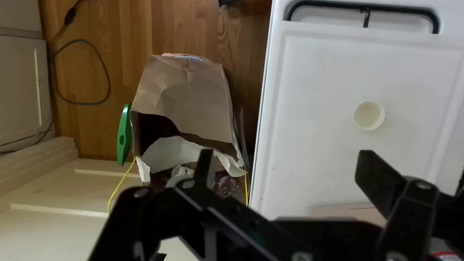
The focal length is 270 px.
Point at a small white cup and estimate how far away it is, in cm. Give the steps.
Location: (369, 111)
Opposite edges: (352, 115), (385, 115)
Span in pixels = 385 - 352 = 33 px
True span: about 4.8 cm
Distance = focal length * true span / span in pixels = 270 * 4.8 / 33 = 39.3 cm
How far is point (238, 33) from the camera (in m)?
1.231
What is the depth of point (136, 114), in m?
0.572
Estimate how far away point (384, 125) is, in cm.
40.7
